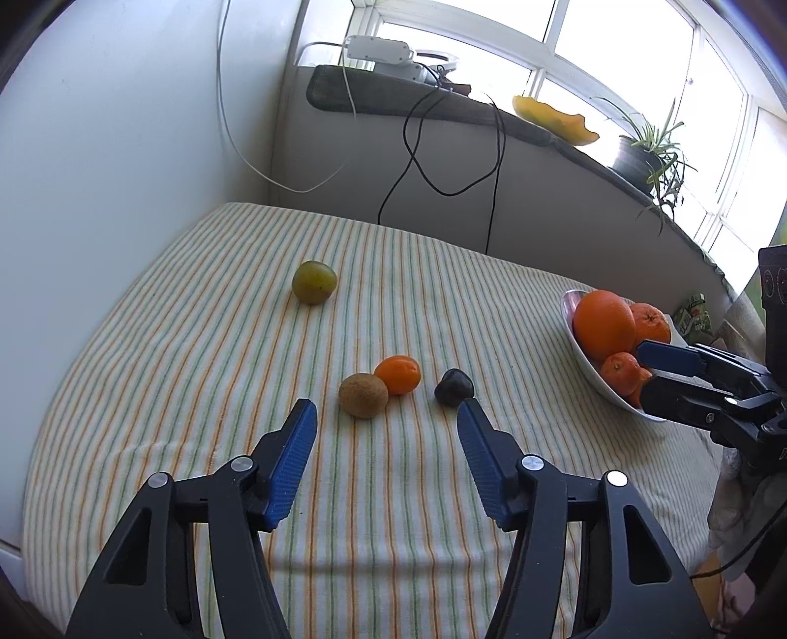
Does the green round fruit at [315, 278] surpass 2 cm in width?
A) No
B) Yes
B
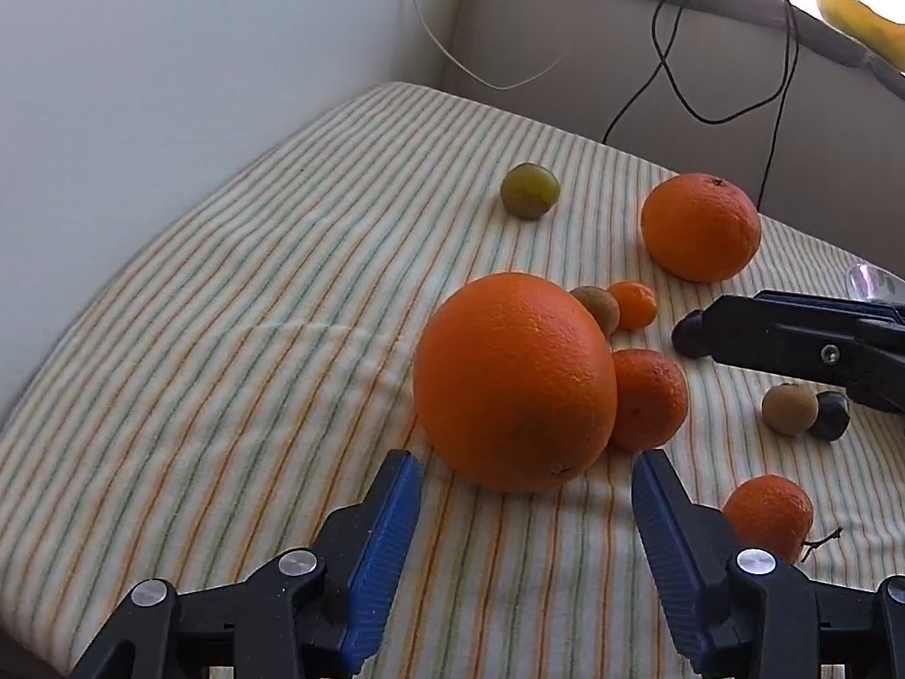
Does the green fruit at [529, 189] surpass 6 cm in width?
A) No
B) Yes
A
